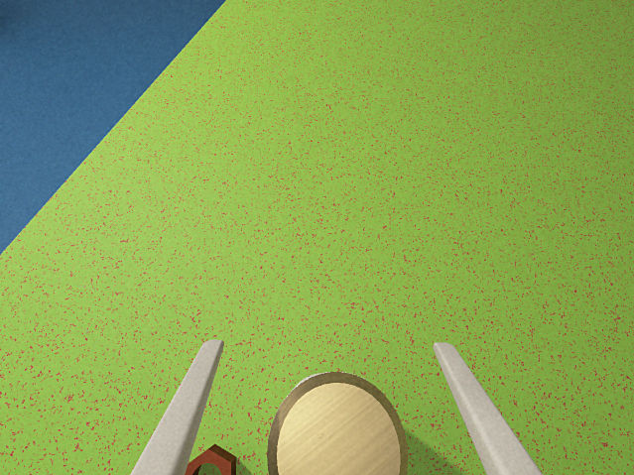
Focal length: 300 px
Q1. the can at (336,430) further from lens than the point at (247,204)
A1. no

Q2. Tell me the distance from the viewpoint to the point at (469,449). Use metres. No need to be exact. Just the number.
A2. 0.22

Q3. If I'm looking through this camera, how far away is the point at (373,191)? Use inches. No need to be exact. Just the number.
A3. 12

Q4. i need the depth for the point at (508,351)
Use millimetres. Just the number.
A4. 254

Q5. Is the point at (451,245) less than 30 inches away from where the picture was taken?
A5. yes

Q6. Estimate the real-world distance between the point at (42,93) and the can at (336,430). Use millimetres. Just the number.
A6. 1969

